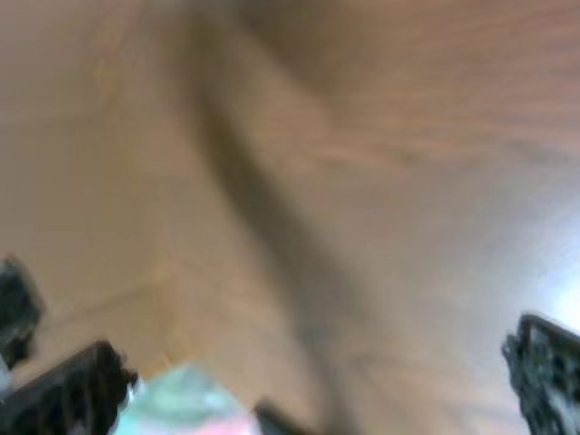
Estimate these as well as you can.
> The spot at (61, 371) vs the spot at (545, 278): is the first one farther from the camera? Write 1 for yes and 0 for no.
0
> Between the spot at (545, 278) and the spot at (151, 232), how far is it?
0.777 m
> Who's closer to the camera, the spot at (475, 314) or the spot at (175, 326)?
the spot at (475, 314)
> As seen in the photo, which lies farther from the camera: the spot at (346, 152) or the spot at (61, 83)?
the spot at (61, 83)
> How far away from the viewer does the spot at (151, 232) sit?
0.865 m
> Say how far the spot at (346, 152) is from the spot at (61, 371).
0.295 m
